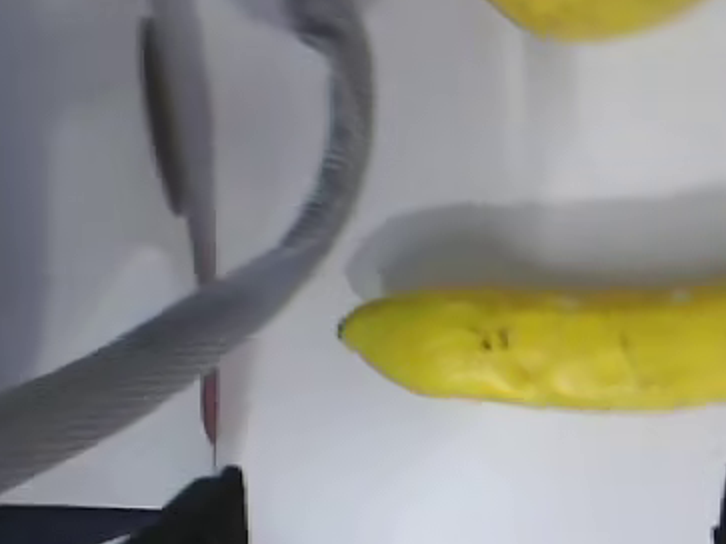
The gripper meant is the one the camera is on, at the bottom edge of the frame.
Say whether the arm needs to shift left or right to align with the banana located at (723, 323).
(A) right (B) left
(A)
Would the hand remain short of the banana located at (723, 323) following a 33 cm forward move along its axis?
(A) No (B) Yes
(A)
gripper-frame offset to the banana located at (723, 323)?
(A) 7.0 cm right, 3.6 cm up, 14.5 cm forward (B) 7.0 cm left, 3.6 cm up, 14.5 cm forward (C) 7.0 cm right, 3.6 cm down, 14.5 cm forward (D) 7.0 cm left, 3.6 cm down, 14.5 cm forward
(C)
